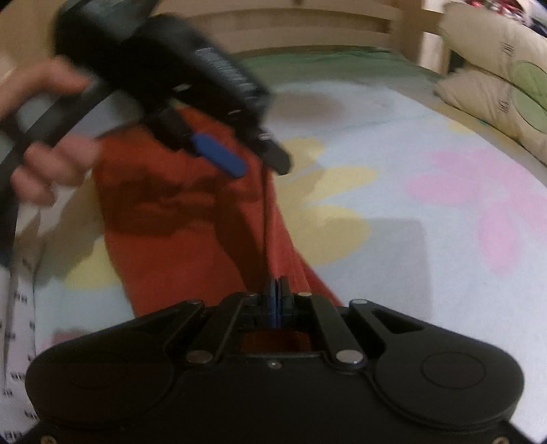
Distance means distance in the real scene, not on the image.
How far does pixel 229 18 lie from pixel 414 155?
678 millimetres

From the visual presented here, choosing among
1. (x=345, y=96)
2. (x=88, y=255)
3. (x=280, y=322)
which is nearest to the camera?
(x=280, y=322)

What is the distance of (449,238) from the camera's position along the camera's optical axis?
0.215 metres

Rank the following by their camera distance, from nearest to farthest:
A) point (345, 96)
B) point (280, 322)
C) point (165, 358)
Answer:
point (165, 358) < point (280, 322) < point (345, 96)

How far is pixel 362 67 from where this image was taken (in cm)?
68.3

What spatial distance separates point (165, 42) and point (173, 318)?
113 mm

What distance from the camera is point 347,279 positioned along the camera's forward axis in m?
0.197

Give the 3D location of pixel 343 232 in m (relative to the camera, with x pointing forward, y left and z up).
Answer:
(0.232, -0.061, -0.006)

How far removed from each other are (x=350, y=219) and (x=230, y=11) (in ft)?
2.455

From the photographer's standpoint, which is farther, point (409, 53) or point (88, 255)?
point (409, 53)

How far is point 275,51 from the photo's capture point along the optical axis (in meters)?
0.712

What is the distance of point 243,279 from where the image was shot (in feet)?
0.615

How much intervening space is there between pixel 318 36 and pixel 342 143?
66.9cm

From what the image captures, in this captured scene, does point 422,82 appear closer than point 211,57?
No

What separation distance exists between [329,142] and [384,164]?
86 mm

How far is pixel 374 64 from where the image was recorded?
2.382ft

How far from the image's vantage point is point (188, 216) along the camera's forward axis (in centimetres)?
23.3

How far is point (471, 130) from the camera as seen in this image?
0.387 m

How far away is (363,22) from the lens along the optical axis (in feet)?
2.428

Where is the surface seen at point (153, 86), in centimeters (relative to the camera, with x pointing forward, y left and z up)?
(11.3, 6.7, 7.6)

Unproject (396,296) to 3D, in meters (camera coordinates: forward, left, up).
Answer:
(0.182, -0.094, -0.055)

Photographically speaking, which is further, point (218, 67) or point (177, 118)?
point (177, 118)

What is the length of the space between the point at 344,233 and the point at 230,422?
20.7cm
